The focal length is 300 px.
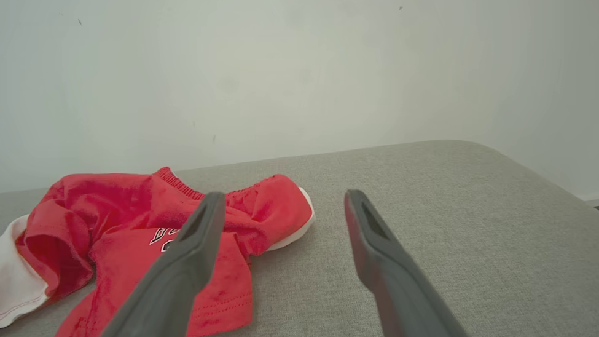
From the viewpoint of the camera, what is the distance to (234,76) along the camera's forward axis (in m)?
0.588

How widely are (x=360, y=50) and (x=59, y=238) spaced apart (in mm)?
537

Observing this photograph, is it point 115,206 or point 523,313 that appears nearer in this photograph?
point 523,313

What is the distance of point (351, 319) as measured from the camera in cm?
20.8

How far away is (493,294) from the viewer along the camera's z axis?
215 mm

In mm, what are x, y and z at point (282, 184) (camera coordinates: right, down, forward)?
(-14, 15, 268)

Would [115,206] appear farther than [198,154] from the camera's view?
No

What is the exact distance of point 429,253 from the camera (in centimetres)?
25.6

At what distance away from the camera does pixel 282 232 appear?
230 millimetres

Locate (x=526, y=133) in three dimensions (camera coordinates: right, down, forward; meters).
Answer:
(0.483, -0.075, 0.644)

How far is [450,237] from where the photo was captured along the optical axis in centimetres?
27.3

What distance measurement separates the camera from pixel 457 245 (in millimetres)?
262

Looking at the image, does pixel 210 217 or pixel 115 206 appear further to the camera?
pixel 115 206

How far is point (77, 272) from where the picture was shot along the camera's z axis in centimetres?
25.3

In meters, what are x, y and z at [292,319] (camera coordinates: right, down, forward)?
(-0.005, 0.110, 0.211)

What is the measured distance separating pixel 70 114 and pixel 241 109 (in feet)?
1.128

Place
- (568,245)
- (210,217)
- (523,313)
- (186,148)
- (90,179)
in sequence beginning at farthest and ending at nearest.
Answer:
1. (186,148)
2. (90,179)
3. (568,245)
4. (523,313)
5. (210,217)

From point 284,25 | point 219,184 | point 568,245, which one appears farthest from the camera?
point 284,25

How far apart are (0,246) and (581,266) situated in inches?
19.14

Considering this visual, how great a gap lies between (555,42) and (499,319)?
619 mm

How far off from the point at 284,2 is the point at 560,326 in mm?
567

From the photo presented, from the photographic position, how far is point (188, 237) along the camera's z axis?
0.087 metres

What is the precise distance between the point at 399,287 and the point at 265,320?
0.553ft
